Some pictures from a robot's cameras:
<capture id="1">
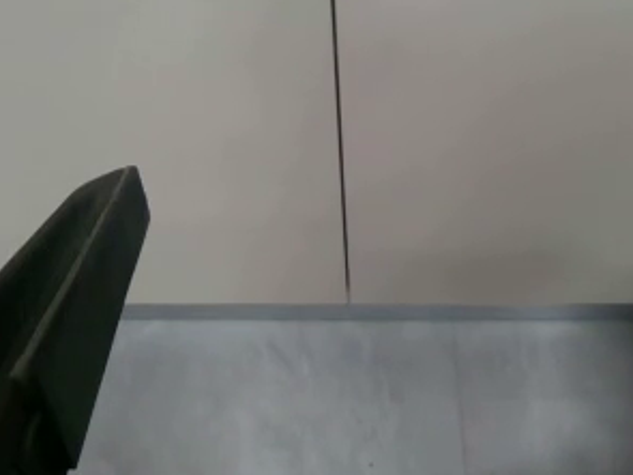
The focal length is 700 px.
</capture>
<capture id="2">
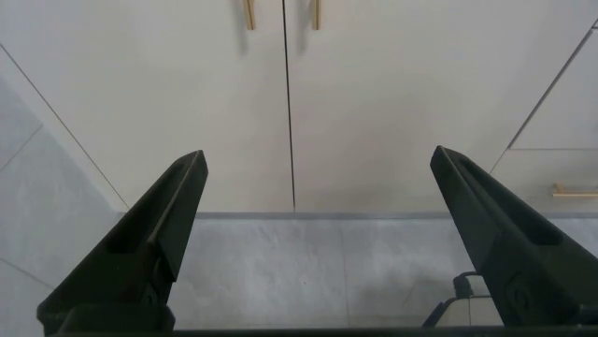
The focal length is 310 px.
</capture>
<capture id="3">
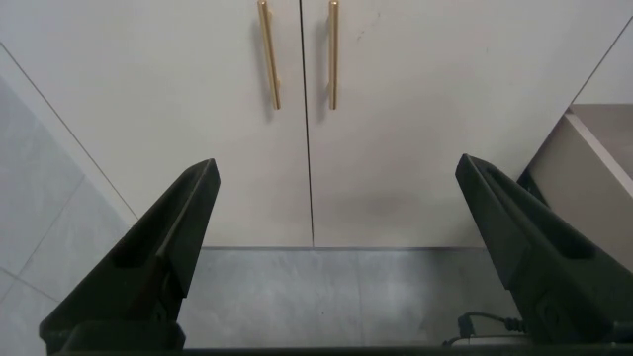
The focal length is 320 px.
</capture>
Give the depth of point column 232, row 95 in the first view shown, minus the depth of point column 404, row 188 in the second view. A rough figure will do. -0.13 meters.
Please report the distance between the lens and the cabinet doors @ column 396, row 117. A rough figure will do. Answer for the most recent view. 0.48 meters.
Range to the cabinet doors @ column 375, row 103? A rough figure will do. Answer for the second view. 0.46 meters.
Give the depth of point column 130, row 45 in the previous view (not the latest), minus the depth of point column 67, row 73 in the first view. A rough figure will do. -0.09 meters.
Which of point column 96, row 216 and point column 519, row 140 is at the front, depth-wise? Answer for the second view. Point column 519, row 140.
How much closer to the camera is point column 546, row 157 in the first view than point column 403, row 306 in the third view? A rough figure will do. 0.26 meters.
